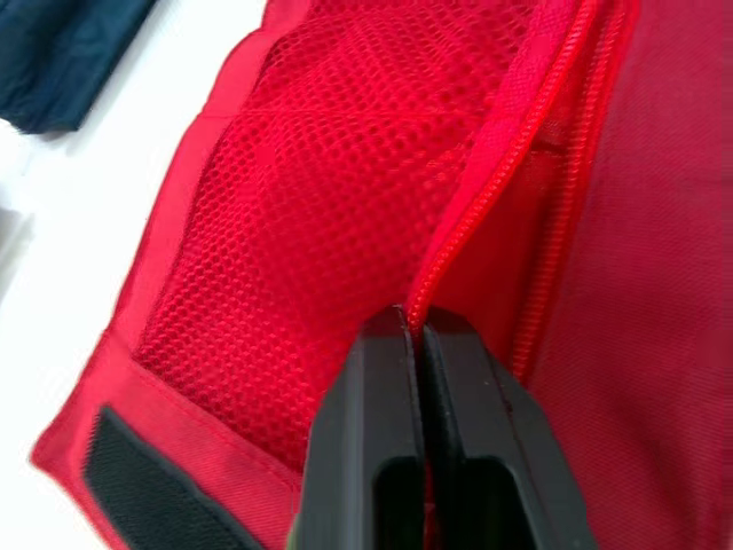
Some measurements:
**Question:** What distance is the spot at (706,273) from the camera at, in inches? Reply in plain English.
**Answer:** The spot at (706,273) appears at a camera distance of 3.6 in.

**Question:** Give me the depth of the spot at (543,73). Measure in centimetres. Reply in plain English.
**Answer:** The z-distance from the camera to the spot at (543,73) is 9.7 cm.

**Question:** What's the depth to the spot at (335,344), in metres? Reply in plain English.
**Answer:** From the lens, the spot at (335,344) is about 0.107 m away.

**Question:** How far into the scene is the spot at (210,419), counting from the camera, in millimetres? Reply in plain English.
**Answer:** The spot at (210,419) has a depth from the camera of 119 mm.

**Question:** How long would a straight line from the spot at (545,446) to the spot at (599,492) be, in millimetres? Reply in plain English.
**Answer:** The vector from the spot at (545,446) to the spot at (599,492) has a length of 37 mm.

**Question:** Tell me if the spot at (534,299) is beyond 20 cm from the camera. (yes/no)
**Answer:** no

